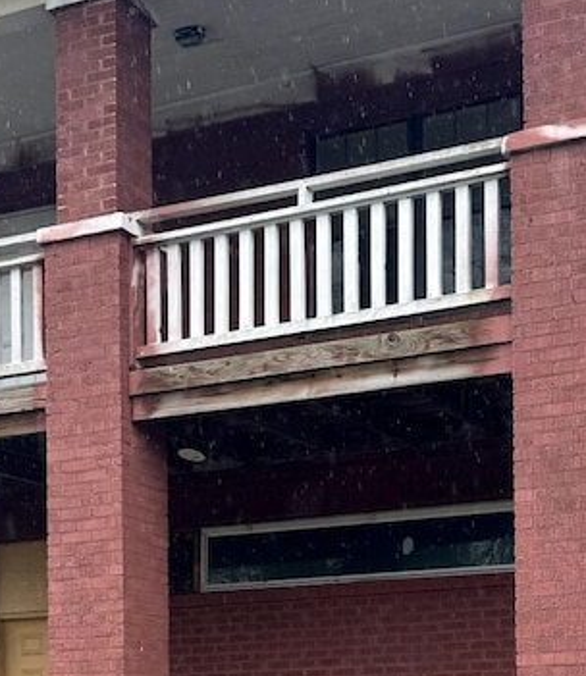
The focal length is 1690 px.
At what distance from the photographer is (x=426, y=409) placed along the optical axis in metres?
10.9

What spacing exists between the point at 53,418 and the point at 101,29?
2.55m

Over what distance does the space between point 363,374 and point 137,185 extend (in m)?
2.20

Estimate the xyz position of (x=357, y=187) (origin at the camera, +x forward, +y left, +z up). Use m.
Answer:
(12.78, -0.49, 1.13)

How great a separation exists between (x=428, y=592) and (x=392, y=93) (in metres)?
3.74

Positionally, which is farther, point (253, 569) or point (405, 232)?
point (253, 569)

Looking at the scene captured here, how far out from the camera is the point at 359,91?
42.4 ft

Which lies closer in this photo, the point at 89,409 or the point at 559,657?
the point at 559,657

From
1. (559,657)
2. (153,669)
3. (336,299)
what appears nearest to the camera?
(559,657)

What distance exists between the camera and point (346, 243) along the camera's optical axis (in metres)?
10.2

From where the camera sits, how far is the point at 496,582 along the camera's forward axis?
11.9m

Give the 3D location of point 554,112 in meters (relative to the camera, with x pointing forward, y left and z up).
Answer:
(9.54, -1.46, 1.26)

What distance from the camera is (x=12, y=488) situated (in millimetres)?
13941

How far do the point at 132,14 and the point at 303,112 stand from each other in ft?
7.88

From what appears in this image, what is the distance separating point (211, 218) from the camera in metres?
13.6

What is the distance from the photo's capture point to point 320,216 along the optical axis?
10410mm

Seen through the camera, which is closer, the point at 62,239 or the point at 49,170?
the point at 62,239

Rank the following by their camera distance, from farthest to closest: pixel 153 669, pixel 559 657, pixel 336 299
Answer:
pixel 336 299
pixel 153 669
pixel 559 657

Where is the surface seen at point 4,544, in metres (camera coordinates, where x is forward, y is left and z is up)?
(14.13, 2.42, -1.73)

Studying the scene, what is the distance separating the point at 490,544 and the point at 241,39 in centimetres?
406

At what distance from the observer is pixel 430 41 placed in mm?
12471

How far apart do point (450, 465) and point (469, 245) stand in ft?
9.11

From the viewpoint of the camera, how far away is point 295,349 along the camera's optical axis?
402 inches
